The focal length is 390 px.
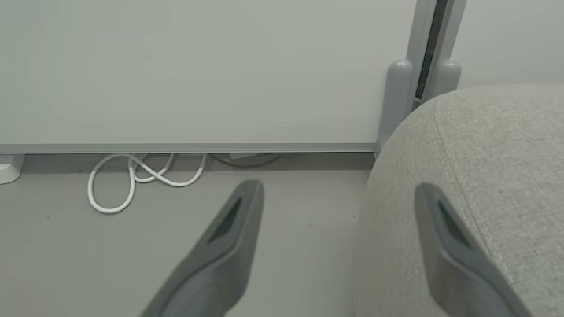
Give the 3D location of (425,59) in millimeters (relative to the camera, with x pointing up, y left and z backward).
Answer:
(158, -226, -591)

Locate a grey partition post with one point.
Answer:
(419, 90)

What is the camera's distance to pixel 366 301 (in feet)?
1.030

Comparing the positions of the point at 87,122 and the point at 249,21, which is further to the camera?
the point at 87,122

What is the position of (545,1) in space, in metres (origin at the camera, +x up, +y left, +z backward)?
(0.232, -0.381, -0.511)

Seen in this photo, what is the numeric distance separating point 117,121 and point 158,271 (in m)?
0.254

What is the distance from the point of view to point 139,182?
0.735 metres

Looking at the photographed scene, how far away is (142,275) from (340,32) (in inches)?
17.81

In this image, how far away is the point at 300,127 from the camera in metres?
0.664

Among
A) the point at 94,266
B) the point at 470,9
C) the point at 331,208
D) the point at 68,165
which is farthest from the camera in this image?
the point at 68,165

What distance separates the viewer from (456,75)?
0.587m

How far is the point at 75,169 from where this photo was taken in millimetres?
770

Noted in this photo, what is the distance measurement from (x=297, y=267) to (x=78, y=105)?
0.423 metres

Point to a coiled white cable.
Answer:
(141,176)

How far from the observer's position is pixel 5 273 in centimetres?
59.2

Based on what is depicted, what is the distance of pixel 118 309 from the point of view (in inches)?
21.21

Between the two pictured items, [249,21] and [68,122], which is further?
[68,122]

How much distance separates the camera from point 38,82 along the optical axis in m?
0.627

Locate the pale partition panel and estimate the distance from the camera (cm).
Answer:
(156, 10), 55.4 cm

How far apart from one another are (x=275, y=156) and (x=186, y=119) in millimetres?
195
